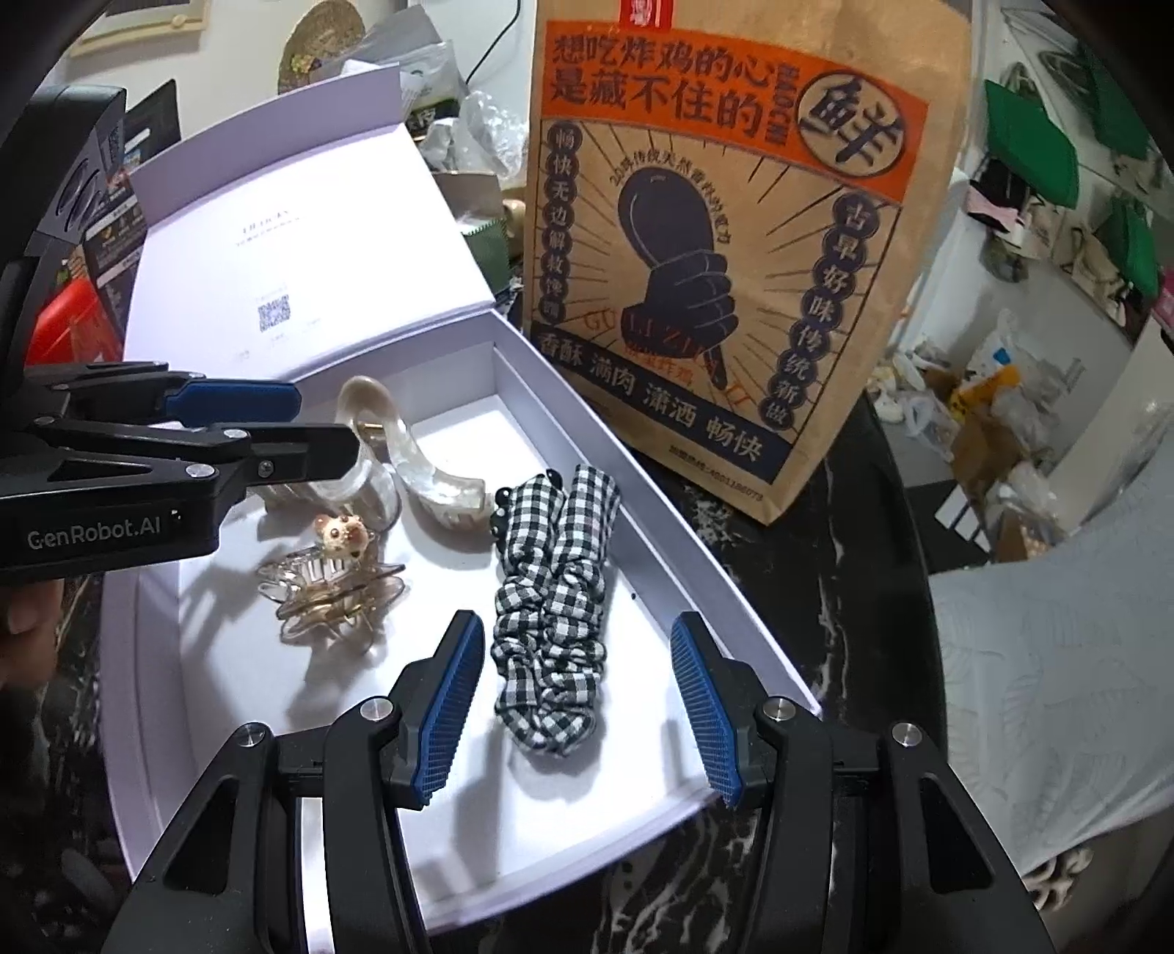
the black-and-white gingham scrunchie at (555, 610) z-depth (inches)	4.8
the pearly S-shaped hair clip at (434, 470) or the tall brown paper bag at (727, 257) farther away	pearly S-shaped hair clip
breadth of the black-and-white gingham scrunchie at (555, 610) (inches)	1.3
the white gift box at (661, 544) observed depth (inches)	5.9
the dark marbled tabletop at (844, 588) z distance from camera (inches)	7.2
